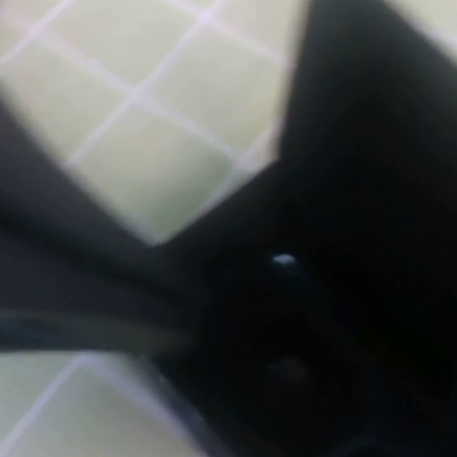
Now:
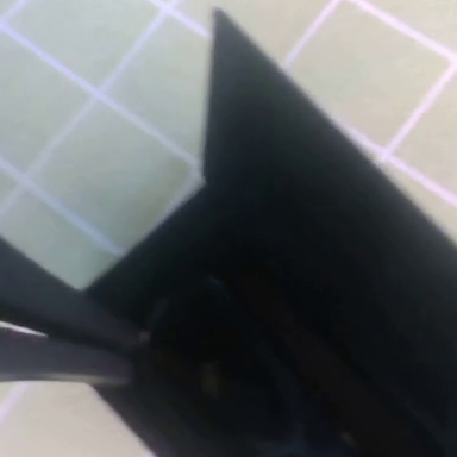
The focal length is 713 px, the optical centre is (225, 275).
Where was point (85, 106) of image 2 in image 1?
[120, 106]
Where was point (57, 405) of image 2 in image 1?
[90, 410]
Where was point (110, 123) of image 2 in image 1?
[147, 121]
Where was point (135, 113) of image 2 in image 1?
[173, 112]
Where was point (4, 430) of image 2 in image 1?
[28, 440]
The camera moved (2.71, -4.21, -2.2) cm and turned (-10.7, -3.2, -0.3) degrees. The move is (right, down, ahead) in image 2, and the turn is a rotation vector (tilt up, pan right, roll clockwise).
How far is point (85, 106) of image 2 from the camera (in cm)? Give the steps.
Same point in image 1: (120, 106)
Lens distortion: small
With the camera's turn undone = (120, 106) rotated by (10.7, 3.2, 0.3) degrees = (156, -42)
Parallax in y = -42 - 106 = -148 px
Pixels from centre = -42 - 275 = -317 px
Depth = (focal length · move down - pixels from centre · move ahead) / parallax = (713 · (-4.21) - (-317) · (-2.2)) / (-148) = (-3001.73 - 697.4) / (-148) = -3699.13 / (-148) = 25.0 cm
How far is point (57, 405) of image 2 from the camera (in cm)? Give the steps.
Same point in image 1: (90, 410)
Lens distortion: small
With the camera's turn undone = (90, 410) rotated by (10.7, 3.2, 0.3) degrees = (133, 274)
Parallax in y = 274 - 405 = -131 px
Pixels from centre = 274 - 275 = -1 px
Depth = (focal length · move down - pixels from centre · move ahead) / parallax = (713 · (-4.21) - (-1) · (-2.2)) / (-131) = (-3001.73 - 2.2) / (-131) = -3003.93 / (-131) = 22.9 cm
